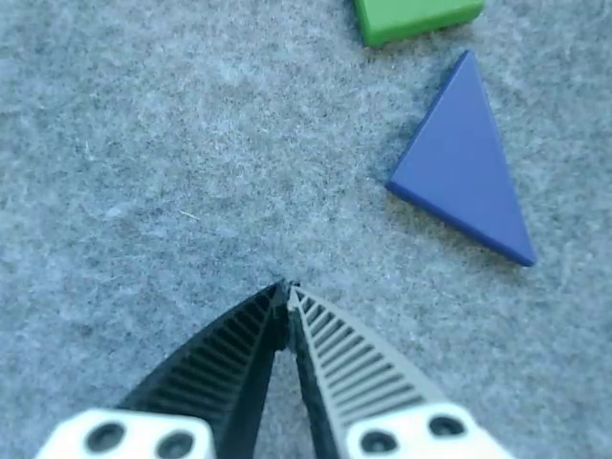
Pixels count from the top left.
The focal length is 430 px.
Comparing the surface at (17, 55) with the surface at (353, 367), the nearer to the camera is the surface at (353, 367).
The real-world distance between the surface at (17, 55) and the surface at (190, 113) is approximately 62 mm.
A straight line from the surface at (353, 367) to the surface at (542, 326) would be 69 mm long.
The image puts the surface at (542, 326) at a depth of 126 mm.
